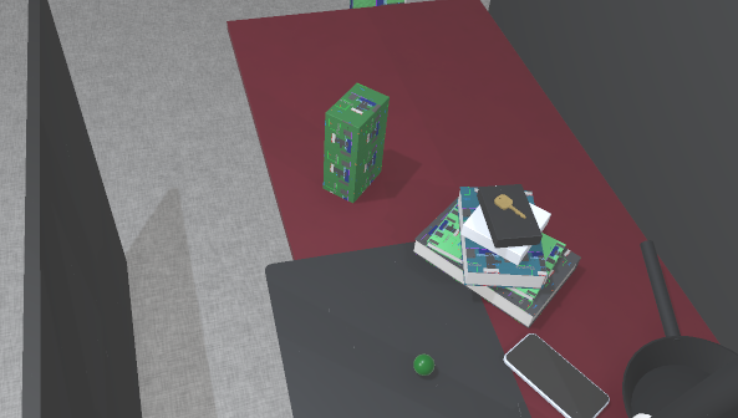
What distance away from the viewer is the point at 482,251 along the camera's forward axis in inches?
43.82

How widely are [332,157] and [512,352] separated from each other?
0.440 metres

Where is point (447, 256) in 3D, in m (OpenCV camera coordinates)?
(0.128, 0.078, 1.161)

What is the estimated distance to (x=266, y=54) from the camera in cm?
155.0

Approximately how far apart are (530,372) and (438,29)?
2.952 feet

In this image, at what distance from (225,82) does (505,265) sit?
1877mm

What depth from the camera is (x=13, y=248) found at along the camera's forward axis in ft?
7.011

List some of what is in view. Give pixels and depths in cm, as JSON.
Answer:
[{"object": "pan", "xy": [681, 367], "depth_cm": 108.8}, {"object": "box", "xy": [355, 141], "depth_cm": 116.6}, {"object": "phone", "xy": [556, 381], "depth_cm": 105.0}]

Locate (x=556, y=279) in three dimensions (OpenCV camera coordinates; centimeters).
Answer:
(30.4, 11.3, 114.6)

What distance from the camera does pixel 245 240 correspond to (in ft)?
7.269

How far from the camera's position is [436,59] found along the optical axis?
1582 millimetres

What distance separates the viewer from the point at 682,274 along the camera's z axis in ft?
4.128

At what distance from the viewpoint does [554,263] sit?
115.3cm

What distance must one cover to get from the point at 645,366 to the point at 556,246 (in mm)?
231

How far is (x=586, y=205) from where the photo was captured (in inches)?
51.63
